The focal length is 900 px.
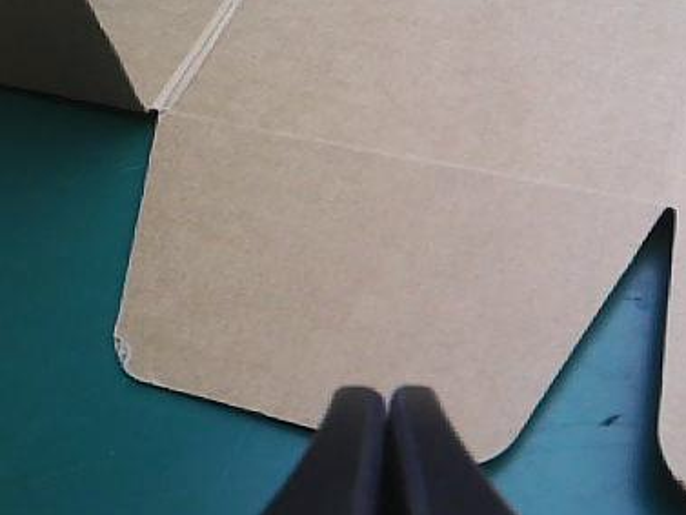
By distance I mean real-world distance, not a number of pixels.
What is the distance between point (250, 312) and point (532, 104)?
12.9 centimetres

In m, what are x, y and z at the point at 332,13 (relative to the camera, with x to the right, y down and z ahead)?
(-0.004, -0.097, 0.353)

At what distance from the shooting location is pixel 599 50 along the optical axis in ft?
1.10

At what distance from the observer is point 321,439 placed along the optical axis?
0.10 metres

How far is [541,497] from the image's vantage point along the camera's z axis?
237 mm

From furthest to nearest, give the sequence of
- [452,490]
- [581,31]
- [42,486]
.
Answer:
[581,31]
[42,486]
[452,490]

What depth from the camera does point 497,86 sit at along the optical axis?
0.33 metres

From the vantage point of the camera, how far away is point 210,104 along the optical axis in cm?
32.7

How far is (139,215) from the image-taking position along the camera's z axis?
29.9 centimetres

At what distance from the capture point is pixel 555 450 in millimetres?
244

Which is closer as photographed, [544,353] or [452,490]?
[452,490]

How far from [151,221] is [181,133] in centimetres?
3.9

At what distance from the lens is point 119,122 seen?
32.3cm

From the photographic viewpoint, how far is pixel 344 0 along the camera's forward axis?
35.8cm

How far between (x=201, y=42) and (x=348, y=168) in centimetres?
8.6

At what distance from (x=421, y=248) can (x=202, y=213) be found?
0.240 feet

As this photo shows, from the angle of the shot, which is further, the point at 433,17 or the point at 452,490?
the point at 433,17

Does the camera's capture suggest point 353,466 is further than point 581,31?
No

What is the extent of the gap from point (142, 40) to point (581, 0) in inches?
6.83

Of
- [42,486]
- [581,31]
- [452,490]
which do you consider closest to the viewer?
[452,490]

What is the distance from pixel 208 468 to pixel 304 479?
0.16m

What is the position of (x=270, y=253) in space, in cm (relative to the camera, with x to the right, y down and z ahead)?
(-2.3, -0.1, 28.8)

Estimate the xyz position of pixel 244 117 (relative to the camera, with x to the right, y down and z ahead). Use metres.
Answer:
(-0.035, -0.050, 0.322)
